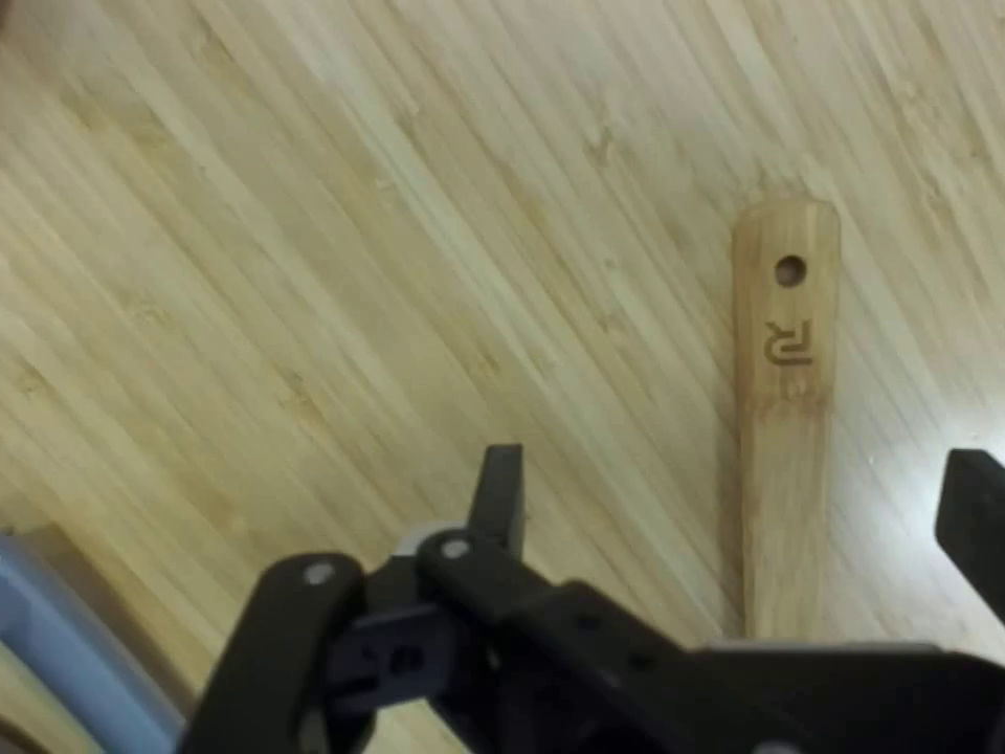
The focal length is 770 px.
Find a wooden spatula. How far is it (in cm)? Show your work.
Pixel: (787, 231)
Opposite edges: (739, 419), (830, 419)
Apparent size = 830 − 739 = 91 px
True size ≈ 2.4 cm
Depth = focal length × true size / apparent size = 770 × 2.4 / 91 = 20.3 cm
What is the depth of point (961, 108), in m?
0.186
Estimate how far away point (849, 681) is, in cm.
9.0
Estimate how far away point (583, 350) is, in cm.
20.4
